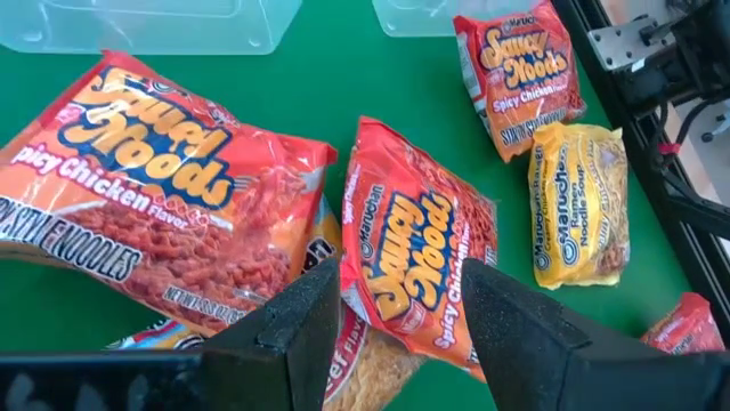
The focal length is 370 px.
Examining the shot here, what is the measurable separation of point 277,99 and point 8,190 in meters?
0.144

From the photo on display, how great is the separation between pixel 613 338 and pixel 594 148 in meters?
0.314

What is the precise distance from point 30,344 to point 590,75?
538 mm

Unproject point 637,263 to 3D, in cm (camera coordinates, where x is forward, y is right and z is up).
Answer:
(38.5, 28.3, -5.7)

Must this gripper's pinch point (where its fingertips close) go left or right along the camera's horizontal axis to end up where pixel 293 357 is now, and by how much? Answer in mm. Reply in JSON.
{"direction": "left", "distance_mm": 23}

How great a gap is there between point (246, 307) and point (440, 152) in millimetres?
199

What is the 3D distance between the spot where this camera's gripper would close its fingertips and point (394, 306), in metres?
0.077

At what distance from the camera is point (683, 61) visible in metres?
0.364

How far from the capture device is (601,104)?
1.412ft

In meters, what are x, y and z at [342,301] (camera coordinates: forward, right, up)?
(0.192, -0.013, -0.048)

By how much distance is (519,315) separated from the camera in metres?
0.072

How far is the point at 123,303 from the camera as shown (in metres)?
0.180

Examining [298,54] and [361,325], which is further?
[298,54]

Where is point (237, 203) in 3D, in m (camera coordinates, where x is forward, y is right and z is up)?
(0.174, -0.061, 0.002)

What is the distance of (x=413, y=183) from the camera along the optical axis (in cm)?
22.7

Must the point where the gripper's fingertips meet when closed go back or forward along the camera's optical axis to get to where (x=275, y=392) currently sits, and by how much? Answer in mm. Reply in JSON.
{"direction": "back", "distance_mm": 55}

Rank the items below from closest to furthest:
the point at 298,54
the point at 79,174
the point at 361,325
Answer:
the point at 79,174, the point at 361,325, the point at 298,54

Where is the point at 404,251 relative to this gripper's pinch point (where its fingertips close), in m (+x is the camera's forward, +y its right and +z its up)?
(0.090, 0.009, -0.004)

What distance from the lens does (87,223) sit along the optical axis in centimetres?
14.5

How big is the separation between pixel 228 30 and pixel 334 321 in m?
0.220

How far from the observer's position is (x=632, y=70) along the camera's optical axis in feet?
1.333

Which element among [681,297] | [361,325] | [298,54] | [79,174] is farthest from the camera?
[681,297]

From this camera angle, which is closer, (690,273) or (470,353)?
(470,353)

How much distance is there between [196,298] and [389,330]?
0.289 ft

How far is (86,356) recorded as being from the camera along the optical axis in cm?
3.5

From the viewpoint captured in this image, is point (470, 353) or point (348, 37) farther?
point (348, 37)

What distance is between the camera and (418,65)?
0.308m
